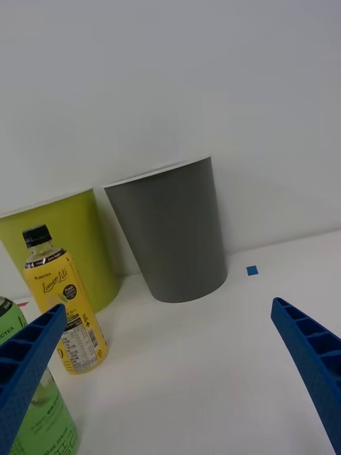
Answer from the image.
Prompt: Would you mind estimating how wide the gray bin near [175, 234] is? Report lengths in inches. Return JSON.
Response: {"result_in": 6.6}

Prompt: Which is closer to the camera if you compare the green bottle near [32, 419] and the gray bin near [175, 234]? Return JSON.
Response: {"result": "green bottle"}

Prompt: Which of these is closer to the viewer: the light green bin near [68, 242] or the yellow bottle near [76, 307]? Return JSON.
Response: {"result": "yellow bottle"}

